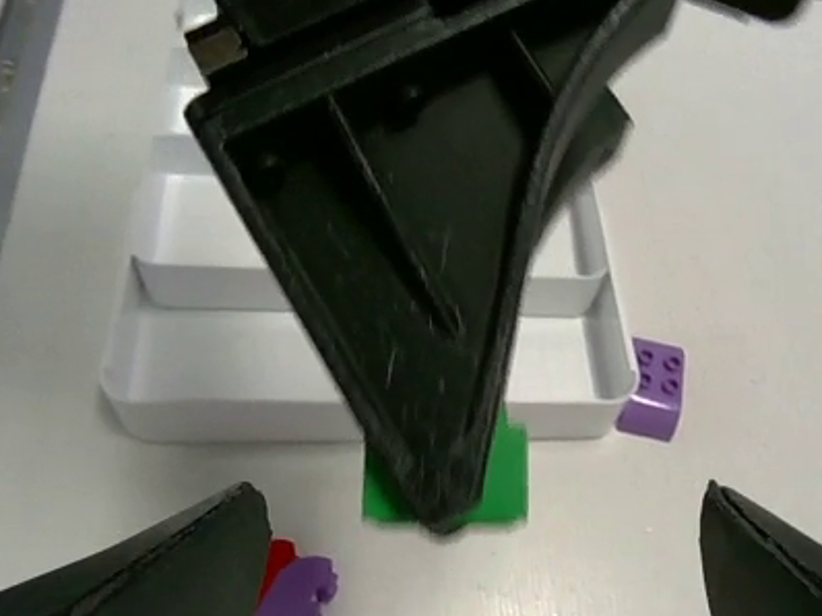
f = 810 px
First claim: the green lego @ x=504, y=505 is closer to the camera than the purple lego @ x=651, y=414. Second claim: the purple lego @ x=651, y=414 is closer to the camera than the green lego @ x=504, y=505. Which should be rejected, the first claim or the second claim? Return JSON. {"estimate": "the second claim"}
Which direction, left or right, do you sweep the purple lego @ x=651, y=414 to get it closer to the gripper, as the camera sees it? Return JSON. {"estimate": "left"}
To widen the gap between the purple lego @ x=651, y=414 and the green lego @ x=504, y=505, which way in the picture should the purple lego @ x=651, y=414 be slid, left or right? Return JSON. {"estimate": "right"}
